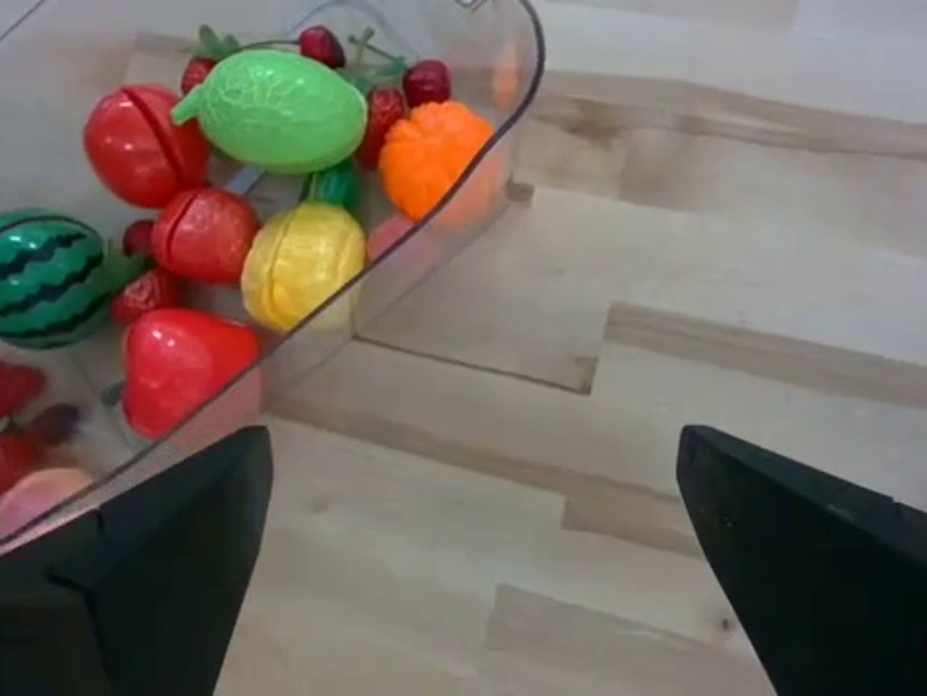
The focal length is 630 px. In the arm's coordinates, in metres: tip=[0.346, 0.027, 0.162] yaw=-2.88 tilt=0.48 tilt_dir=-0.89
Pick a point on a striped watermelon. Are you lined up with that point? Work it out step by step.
Striped watermelon: pixel (43, 277)
Spot straight below the gripper: (540, 418)
Error right in the picture ≈ -0.202 m
Error up in the picture ≈ 0.058 m
Picture right, in the arm's axes = (cos(yaw), sin(yaw)) = (cos(-2.88), sin(-2.88)) = (-0.966, -0.259)
Picture up, in the arm's axes = (-sin(yaw), cos(yaw)) = (0.259, -0.966)
Move = error right · picture right + error up · picture up = -0.202 · (-0.966, -0.259) + 0.058 · (0.259, -0.966) = (0.210, -0.004) m
New position = tip + move = (0.346, 0.027) + (0.210, -0.004) = (0.556, 0.023) m
Length of the move = √(0.210² + (-0.004)²) = 0.210 m
Lined up (within 0.02 m)? 0.210 ≥ 0.02, so no
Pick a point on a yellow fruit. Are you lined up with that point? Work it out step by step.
Yellow fruit: pixel (306, 258)
Spot straight below the gripper: (540, 418)
Error right in the picture ≈ -0.090 m
Error up in the picture ≈ 0.065 m
Picture right, in the arm's axes = (cos(yaw), sin(yaw)) = (cos(-2.88), sin(-2.88)) = (-0.966, -0.259)
Picture up, in the arm's axes = (-sin(yaw), cos(yaw)) = (0.259, -0.966)
Move = error right · picture right + error up · picture up = -0.090 · (-0.966, -0.259) + 0.065 · (0.259, -0.966) = (0.104, -0.039) m
New position = tip + move = (0.346, 0.027) + (0.104, -0.039) = (0.450, -0.012) m
Length of the move = √(0.104² + (-0.039)²) = 0.111 m
Lined up (within 0.02 m)? 0.111 ≥ 0.02, so no
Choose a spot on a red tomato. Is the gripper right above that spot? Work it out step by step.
Red tomato: pixel (147, 153)
Spot straight below the gripper: (540, 418)
Error right in the picture ≈ -0.162 m
Error up in the picture ≈ 0.113 m
Picture right, in the arm's axes = (cos(yaw), sin(yaw)) = (cos(-2.88), sin(-2.88)) = (-0.966, -0.259)
Picture up, in the arm's axes = (-sin(yaw), cos(yaw)) = (0.259, -0.966)
Move = error right · picture right + error up · picture up = -0.162 · (-0.966, -0.259) + 0.113 · (0.259, -0.966) = (0.186, -0.067) m
New position = tip + move = (0.346, 0.027) + (0.186, -0.067) = (0.532, -0.040) m
Length of the move = √(0.186² + (-0.067)²) = 0.198 m
Lined up (within 0.02 m)? 0.198 ≥ 0.02, so no
